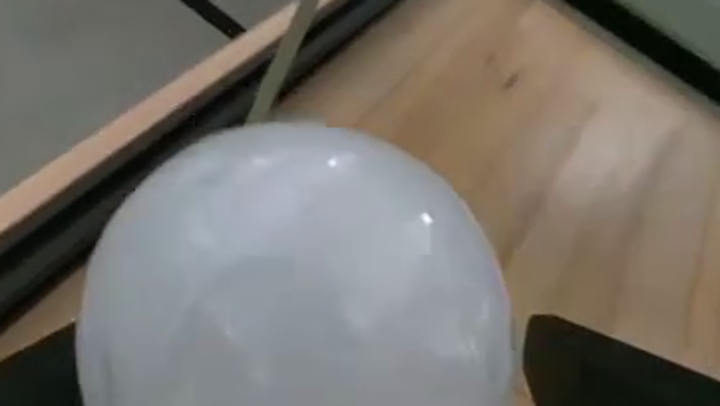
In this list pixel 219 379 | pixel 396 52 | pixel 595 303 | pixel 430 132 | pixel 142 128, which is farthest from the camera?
pixel 396 52

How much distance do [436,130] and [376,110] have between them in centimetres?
3.4

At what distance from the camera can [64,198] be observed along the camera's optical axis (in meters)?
0.212

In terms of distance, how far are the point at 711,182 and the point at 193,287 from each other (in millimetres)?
421

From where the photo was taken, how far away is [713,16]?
168 mm

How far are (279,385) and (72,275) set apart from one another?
0.538ft

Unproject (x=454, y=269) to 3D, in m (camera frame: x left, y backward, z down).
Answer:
(-0.012, -0.087, 0.009)

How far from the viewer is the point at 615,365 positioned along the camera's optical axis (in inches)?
3.48

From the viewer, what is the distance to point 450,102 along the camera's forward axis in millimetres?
370

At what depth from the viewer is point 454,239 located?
0.294 feet

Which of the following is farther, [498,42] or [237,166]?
[498,42]

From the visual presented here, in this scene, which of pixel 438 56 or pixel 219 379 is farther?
pixel 438 56

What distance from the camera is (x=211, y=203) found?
3.22 inches

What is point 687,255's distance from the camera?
1.215 ft

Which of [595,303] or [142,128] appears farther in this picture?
[595,303]

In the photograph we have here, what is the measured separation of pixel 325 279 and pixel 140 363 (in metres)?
0.026

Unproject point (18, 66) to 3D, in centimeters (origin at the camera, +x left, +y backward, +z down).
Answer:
(71.9, -128.4, -29.0)

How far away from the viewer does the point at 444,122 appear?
356 mm

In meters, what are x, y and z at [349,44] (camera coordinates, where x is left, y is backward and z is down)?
(0.008, -0.364, -0.087)

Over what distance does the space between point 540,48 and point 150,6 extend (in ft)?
4.434

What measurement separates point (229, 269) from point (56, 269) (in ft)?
0.514

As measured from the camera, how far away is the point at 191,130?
0.846 feet

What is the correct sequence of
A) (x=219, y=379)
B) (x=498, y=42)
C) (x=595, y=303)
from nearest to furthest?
(x=219, y=379) < (x=595, y=303) < (x=498, y=42)
